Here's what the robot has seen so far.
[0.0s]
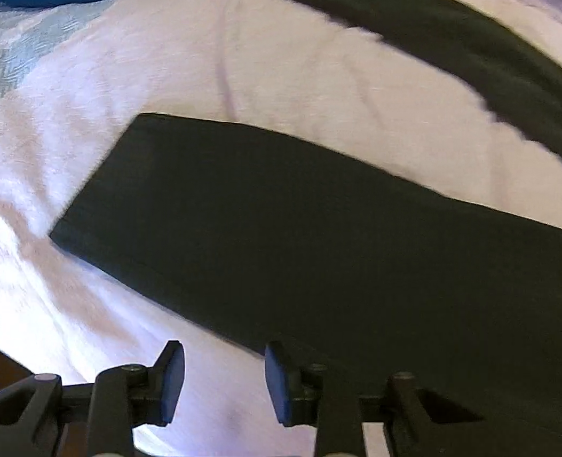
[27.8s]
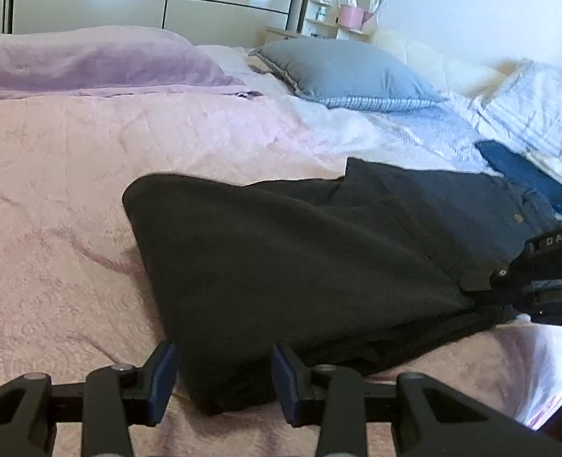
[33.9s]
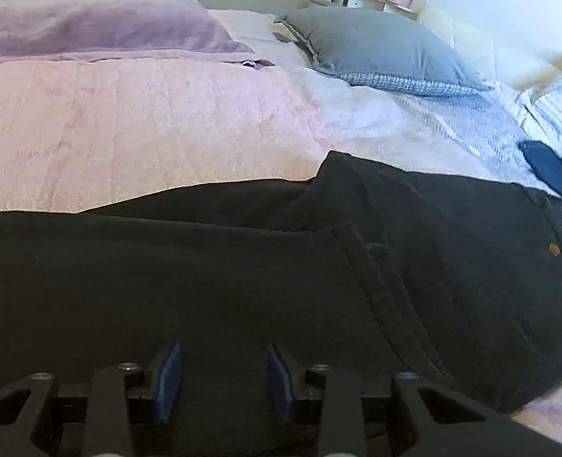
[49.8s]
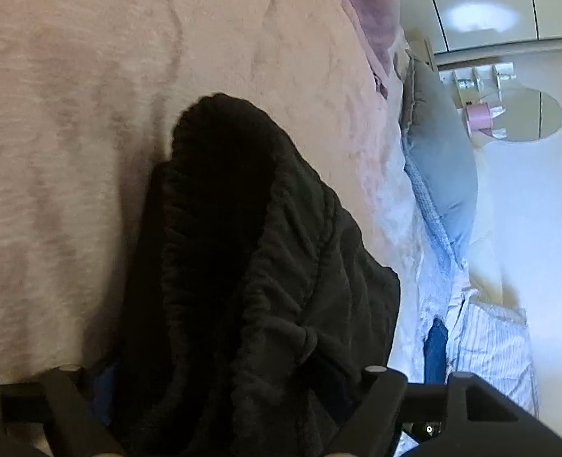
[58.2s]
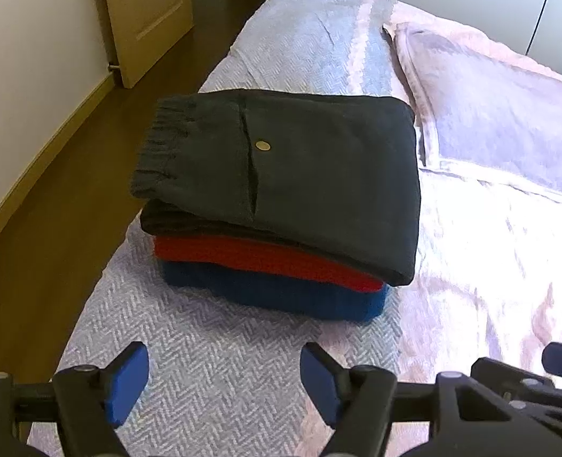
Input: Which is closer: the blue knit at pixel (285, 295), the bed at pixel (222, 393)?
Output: the bed
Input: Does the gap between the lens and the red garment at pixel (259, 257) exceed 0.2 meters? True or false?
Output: true
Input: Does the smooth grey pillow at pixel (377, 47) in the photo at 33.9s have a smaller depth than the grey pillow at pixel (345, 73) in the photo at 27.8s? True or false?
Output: true
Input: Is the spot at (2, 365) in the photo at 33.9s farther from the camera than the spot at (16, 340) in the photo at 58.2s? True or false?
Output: false
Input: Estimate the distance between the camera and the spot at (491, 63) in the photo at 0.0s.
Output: about 0.403 meters
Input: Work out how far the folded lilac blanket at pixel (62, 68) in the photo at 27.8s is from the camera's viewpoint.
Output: about 0.610 meters
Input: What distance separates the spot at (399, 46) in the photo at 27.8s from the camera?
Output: about 1.543 meters
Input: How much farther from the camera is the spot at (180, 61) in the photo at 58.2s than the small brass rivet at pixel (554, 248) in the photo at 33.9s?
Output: 1.514 meters
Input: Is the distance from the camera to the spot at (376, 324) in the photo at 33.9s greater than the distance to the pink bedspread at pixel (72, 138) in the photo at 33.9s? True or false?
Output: false
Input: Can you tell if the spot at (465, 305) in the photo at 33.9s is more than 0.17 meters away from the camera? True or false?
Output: true
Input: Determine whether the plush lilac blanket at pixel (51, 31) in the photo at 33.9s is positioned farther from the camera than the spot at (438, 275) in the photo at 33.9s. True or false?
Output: true
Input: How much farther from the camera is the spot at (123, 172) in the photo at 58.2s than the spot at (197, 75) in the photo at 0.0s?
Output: 1.008 meters
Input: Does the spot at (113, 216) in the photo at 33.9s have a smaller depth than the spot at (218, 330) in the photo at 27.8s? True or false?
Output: false
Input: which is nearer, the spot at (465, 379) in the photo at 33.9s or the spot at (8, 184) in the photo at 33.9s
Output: the spot at (465, 379) in the photo at 33.9s
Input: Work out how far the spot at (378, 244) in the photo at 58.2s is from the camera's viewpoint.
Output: about 0.360 meters
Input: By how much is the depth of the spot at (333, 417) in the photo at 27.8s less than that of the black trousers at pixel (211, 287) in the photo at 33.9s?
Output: 0.123 meters
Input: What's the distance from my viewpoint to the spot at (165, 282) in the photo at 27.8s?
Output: about 0.213 meters
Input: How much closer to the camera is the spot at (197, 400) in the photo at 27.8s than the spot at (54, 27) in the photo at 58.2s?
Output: 0.957 meters
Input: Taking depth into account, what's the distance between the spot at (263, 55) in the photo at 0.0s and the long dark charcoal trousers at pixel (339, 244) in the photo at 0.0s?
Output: about 0.210 meters
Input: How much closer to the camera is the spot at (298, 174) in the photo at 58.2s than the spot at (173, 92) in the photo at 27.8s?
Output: 0.373 meters
